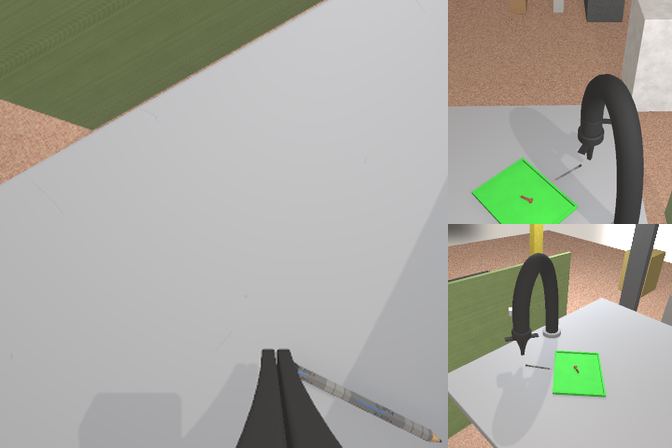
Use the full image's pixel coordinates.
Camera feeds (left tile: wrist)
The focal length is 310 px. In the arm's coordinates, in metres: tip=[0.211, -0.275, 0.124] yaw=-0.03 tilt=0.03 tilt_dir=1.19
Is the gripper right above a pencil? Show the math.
Pencil: pixel (366, 405)
Spot straight below the gripper: (269, 321)
Gap right in the image: about 0.056 m
Gap up in the image: about -0.046 m
Image right, in the arm's axes = (cos(yaw), sin(yaw)) = (cos(-0.03), sin(-0.03)) = (1.000, -0.030)
Image up, in the arm's axes = (-sin(yaw), cos(yaw)) = (0.030, 1.000)
Move = gap right * image right + gap up * image up = 0.056 * (1.000, -0.030) + (-0.046) * (0.030, 1.000) = (0.055, -0.048) m
New position = tip + move = (0.211, -0.275) + (0.055, -0.048) = (0.266, -0.323) m
Distance to move = sqrt(0.055^2 + (-0.048)^2) = 0.073 m
Lined up (within 0.02 m)? 0.073 >= 0.02, so no
